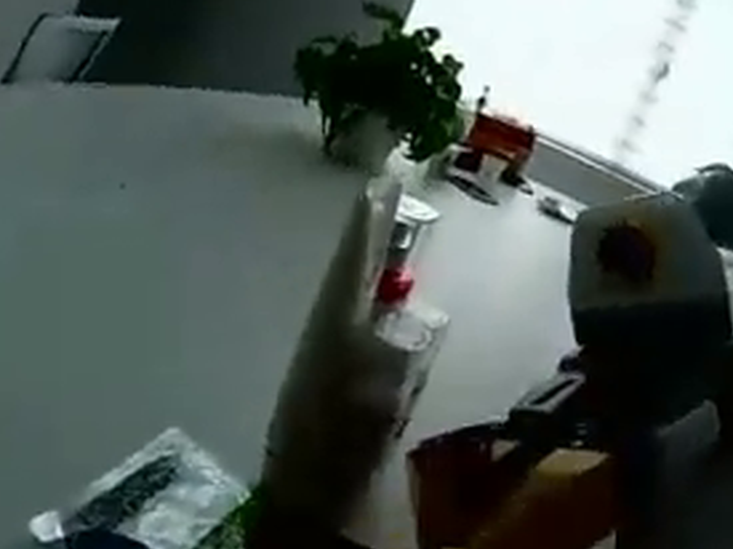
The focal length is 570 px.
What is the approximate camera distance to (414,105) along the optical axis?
1.072 m

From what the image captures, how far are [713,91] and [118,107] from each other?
7.836ft

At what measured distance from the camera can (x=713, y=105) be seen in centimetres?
212.4

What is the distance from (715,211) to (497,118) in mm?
1693

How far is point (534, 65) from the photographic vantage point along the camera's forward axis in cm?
241.2

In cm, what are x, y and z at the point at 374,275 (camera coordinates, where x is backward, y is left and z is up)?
(-25.6, -0.4, -0.1)

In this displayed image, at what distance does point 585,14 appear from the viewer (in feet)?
7.425

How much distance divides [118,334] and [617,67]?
2.503m

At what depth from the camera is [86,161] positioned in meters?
0.674

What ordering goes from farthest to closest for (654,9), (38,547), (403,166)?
(654,9)
(403,166)
(38,547)

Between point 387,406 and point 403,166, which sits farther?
point 403,166

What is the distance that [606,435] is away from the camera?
0.163 meters

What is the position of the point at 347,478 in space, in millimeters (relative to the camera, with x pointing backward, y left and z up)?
(-275, 11, -104)

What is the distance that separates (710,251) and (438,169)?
4.108 feet

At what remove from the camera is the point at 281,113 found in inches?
58.60

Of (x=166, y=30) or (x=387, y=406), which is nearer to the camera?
(x=387, y=406)

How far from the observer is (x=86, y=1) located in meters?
3.062

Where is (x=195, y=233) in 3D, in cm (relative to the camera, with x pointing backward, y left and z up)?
(-58.1, 18.3, 4.5)

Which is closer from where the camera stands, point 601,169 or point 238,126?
point 238,126

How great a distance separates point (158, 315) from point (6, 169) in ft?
1.125

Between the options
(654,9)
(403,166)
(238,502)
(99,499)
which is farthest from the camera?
(654,9)

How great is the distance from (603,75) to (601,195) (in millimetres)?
564

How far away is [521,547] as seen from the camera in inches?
5.35
